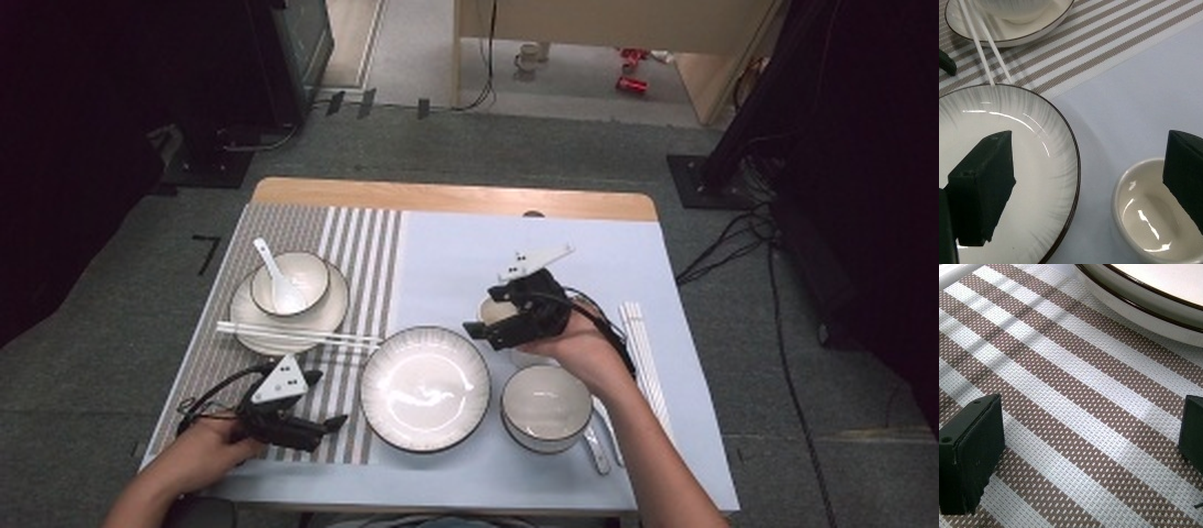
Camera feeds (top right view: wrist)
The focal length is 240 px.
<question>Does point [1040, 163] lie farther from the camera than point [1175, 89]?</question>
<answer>no</answer>
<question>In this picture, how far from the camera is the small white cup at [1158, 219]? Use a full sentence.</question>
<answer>The picture puts the small white cup at [1158, 219] at a depth of 193 mm.</answer>
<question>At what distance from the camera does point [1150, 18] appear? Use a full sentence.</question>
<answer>Relative to the camera, point [1150, 18] sits at a depth of 317 mm.</answer>
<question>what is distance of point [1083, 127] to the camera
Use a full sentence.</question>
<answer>From where the picture was taken, point [1083, 127] is about 246 mm away.</answer>
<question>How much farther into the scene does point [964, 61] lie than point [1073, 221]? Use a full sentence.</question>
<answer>The depth of point [964, 61] exceeds that of point [1073, 221] by 110 mm.</answer>
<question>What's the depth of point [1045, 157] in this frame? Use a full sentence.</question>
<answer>The distance between the lens and point [1045, 157] is 215 mm.</answer>
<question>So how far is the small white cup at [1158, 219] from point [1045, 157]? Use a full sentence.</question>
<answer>The estimated distance from point [1045, 157] to the small white cup at [1158, 219] is 107 mm.</answer>
